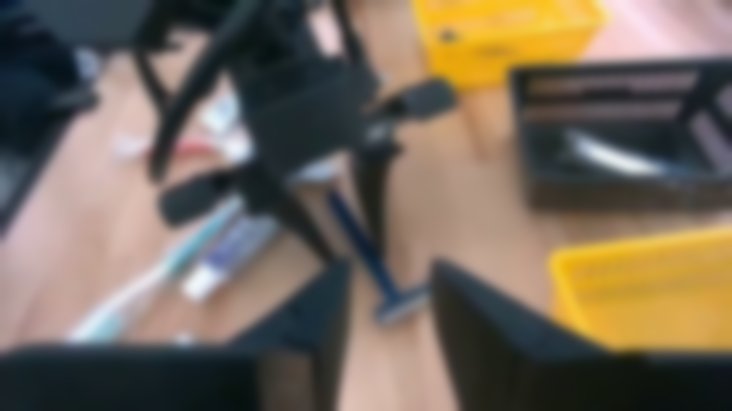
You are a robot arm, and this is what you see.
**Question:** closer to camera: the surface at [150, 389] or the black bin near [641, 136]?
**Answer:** surface at [150, 389]

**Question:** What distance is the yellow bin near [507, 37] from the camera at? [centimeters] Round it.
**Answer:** 31

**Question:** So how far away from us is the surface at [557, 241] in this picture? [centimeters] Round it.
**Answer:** 25

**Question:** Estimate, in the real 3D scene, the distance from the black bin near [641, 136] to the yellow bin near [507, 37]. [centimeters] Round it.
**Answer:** 13

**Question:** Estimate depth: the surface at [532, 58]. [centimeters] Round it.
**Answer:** 33

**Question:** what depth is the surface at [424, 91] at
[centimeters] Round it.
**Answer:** 22

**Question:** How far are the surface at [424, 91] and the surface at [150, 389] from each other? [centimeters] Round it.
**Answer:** 21

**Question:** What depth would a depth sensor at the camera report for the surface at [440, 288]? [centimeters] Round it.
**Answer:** 9

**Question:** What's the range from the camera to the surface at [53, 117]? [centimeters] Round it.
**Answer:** 41

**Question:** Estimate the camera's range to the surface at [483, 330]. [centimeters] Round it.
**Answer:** 7

